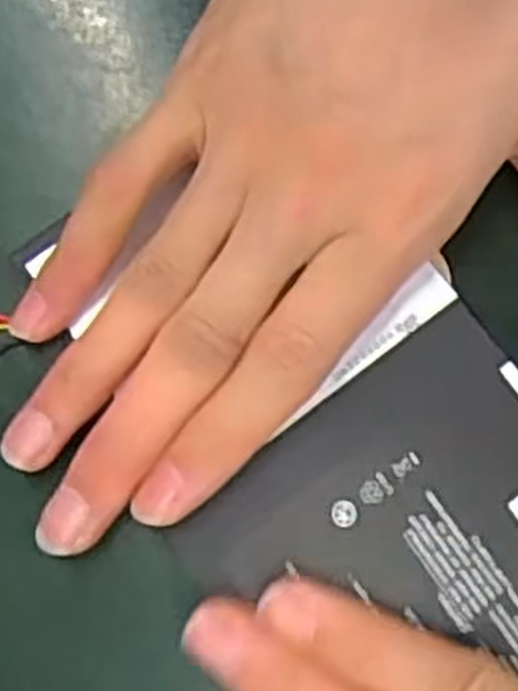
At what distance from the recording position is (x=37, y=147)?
25.7cm

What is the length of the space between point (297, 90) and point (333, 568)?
0.360 feet

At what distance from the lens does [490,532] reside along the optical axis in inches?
9.08

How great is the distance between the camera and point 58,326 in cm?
24.1

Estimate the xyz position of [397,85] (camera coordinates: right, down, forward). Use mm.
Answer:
(31, -58, 211)

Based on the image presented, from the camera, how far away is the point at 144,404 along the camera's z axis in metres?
0.229

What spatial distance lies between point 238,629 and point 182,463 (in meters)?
0.037

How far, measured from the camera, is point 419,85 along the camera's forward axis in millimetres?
211

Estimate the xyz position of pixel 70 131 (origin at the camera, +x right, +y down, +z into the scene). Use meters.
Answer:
(-0.051, -0.057, 0.257)

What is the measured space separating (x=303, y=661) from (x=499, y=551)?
0.050 m

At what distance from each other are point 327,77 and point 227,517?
104 mm

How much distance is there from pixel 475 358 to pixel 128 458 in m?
0.085

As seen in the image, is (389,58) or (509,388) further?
(509,388)

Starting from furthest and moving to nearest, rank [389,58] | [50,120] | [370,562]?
[50,120] → [370,562] → [389,58]

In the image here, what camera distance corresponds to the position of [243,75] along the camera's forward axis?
224 mm

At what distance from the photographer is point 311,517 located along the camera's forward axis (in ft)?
0.771

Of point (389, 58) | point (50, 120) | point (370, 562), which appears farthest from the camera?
point (50, 120)

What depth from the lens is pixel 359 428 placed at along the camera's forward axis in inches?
9.31

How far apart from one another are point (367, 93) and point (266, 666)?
12.5 centimetres

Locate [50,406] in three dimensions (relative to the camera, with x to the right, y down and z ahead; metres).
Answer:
(-0.048, 0.013, 0.235)

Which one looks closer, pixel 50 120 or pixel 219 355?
pixel 219 355

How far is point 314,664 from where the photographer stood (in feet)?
0.726

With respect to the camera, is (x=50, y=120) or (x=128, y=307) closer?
(x=128, y=307)
